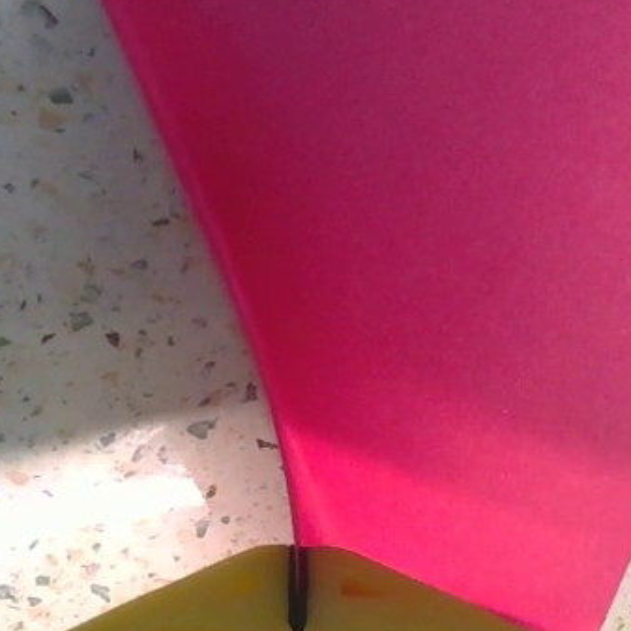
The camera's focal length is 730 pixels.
the paper at (478, 244) distance from fingertips = 5 cm
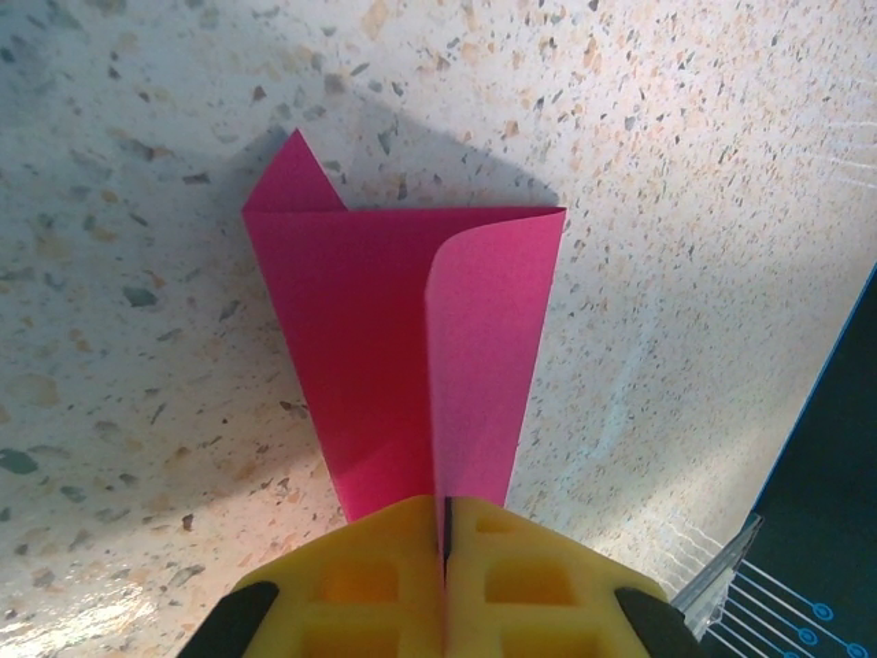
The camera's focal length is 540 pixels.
the paper plane at (411, 344) distance from fingertips = 3 cm
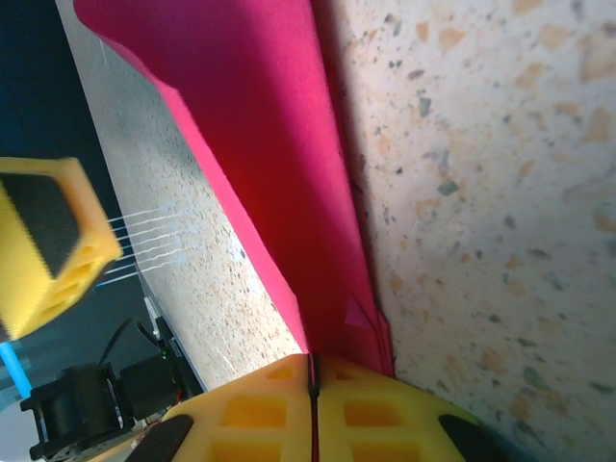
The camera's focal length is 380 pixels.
the paper at (260, 143) distance from fingertips = 6 cm
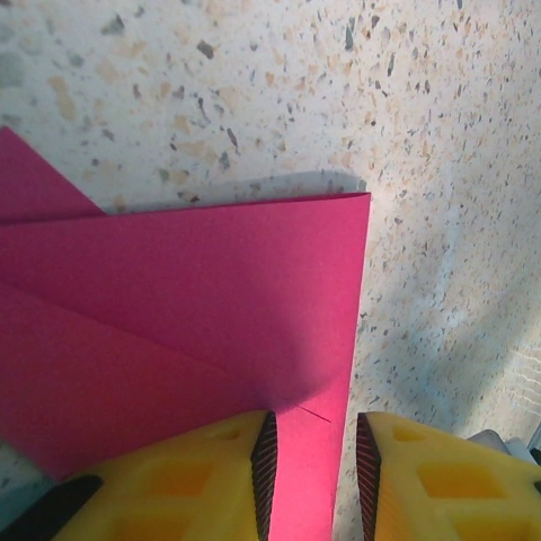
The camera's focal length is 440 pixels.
the half-folded pink paper at (176, 306) distance from fingertips = 4 cm
